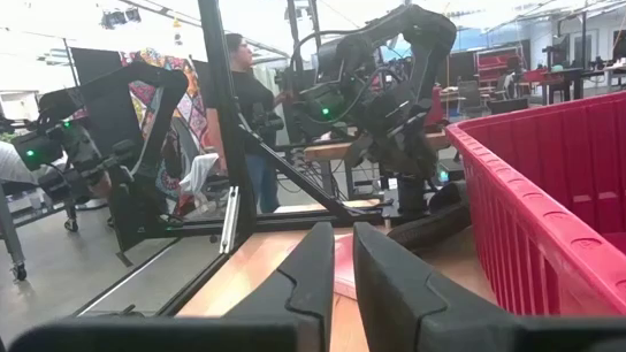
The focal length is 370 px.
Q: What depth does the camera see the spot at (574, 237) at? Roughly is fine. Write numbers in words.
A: Fourteen centimetres.
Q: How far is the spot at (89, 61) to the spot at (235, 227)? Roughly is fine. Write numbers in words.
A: Two hundred seventy-seven centimetres.
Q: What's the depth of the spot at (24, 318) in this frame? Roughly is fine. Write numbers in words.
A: Two hundred fifty-eight centimetres.
